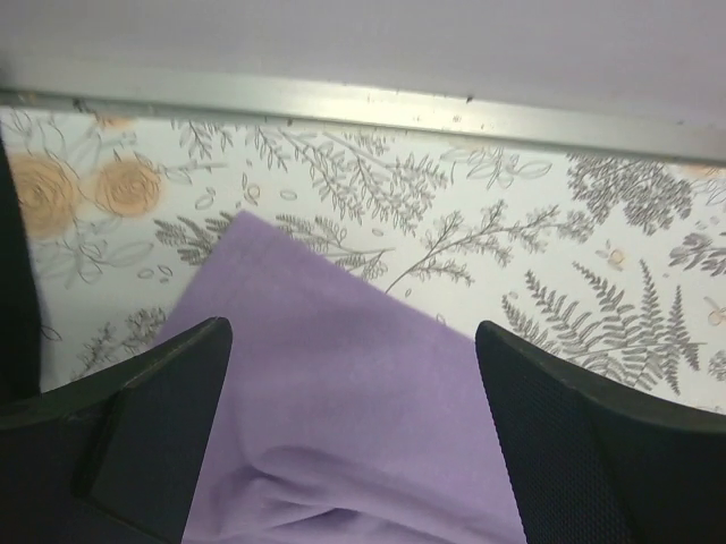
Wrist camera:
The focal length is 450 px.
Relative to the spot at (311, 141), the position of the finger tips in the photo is lower.
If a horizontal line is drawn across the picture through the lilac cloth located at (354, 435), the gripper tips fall above it.
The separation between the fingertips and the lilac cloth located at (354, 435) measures 0.09 m.
